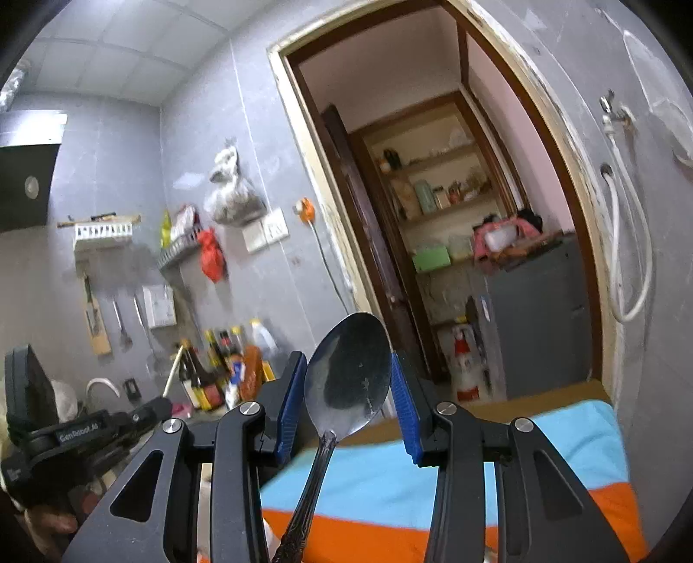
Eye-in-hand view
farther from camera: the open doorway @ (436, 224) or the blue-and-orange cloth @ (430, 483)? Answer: the open doorway
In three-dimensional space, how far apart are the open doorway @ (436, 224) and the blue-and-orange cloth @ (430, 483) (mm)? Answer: about 1843 mm
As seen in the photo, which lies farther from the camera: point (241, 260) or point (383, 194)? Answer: point (383, 194)
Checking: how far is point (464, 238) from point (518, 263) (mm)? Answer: about 961 mm
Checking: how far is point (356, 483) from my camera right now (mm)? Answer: about 298 mm
